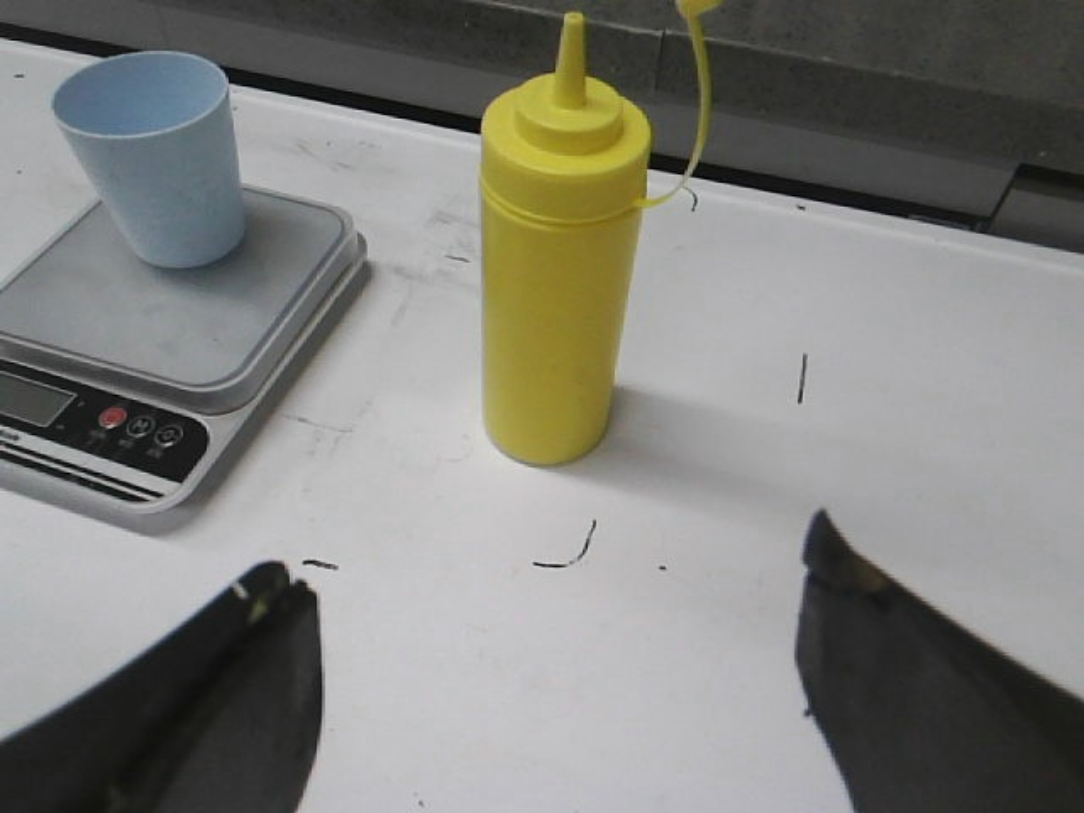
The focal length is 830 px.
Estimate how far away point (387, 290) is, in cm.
47.9
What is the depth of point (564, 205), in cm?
28.8
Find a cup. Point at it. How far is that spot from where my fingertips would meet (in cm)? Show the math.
Where the fingertips would meet: pixel (558, 616), depth ≈ 11.7 cm
Cup: pixel (144, 119), depth ≈ 41.2 cm
Forward = object depth − fingertip depth = 41.2 − 11.7 = 29.5 cm
Right of the fingertips ≈ -19.5 cm
Down from the fingertips ≈ -16.3 cm
Distance = √(forward² + right² + down²) = √(29.5² + (-19.5)² + (-16.3)²) = 38.9 cm
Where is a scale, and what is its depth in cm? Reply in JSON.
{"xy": [141, 371], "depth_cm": 38.2}
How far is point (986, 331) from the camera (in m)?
0.479
